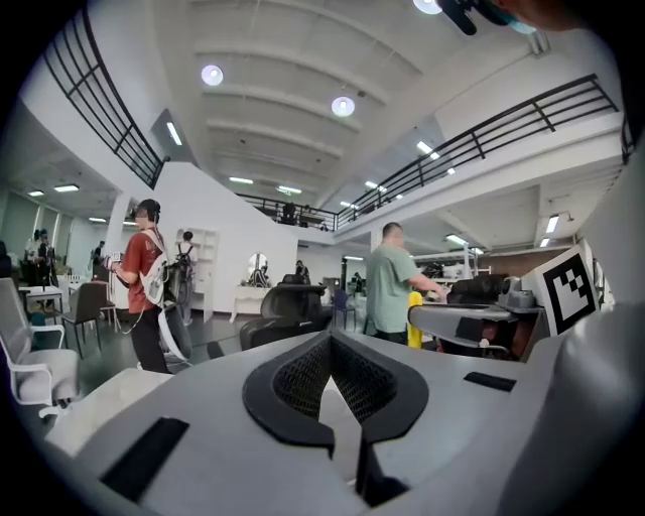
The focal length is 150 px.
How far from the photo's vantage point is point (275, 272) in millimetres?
3513

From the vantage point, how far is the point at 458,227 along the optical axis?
2.928m

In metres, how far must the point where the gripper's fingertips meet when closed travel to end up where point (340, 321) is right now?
3.469

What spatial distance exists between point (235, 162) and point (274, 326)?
26.250ft

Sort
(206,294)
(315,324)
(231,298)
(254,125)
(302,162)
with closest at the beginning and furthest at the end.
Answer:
1. (315,324)
2. (206,294)
3. (231,298)
4. (254,125)
5. (302,162)

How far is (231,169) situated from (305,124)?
4384mm

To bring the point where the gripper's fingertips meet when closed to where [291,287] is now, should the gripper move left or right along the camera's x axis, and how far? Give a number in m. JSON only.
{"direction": "left", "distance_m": 0.148}

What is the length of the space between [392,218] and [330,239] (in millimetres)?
2823

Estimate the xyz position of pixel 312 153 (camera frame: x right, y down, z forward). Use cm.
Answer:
(-57.9, -422.9, 554.5)

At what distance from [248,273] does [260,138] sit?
5126 mm

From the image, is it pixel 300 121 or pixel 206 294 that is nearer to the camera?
pixel 206 294

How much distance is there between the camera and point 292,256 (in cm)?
374.5

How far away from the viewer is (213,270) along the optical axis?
284.8cm

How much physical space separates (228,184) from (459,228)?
10.046m

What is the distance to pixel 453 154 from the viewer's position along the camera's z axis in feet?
6.843

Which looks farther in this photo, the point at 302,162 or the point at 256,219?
the point at 302,162

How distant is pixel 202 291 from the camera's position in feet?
8.409

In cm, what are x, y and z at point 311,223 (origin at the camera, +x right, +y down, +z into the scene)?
(-61.5, -136.4, 610.1)

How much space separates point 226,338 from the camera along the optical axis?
6.607 feet

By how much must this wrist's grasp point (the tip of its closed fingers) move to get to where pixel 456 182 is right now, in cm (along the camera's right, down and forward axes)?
(203.8, -122.6, 174.0)

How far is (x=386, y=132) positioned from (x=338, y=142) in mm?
2130

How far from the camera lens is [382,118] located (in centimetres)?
357.2

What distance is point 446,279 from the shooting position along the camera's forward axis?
2030mm

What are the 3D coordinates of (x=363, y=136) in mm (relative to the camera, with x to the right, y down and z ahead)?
(1261, -4191, 4432)

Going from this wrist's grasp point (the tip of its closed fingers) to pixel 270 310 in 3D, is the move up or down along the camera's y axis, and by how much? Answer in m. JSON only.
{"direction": "down", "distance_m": 0.165}

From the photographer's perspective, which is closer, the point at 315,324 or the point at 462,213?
the point at 315,324

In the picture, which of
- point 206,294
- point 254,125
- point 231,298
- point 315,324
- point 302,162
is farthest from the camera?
point 302,162
